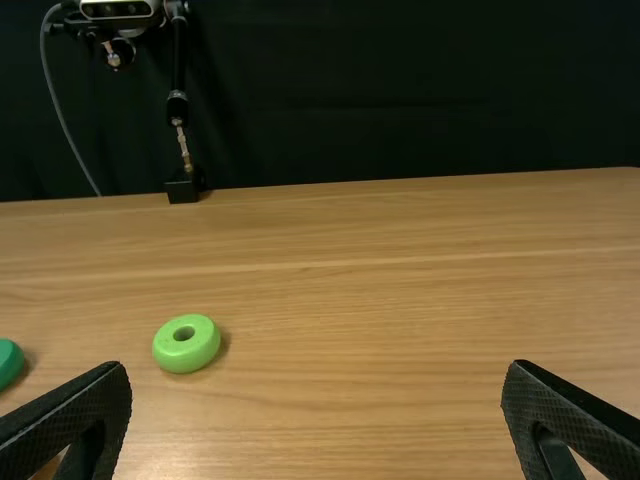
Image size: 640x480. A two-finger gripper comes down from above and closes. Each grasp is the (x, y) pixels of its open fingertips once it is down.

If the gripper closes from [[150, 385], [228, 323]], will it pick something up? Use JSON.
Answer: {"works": true}

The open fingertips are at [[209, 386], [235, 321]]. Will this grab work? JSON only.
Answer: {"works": false, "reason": "slips"}

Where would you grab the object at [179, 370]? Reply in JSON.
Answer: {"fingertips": [[141, 367], [232, 332]]}

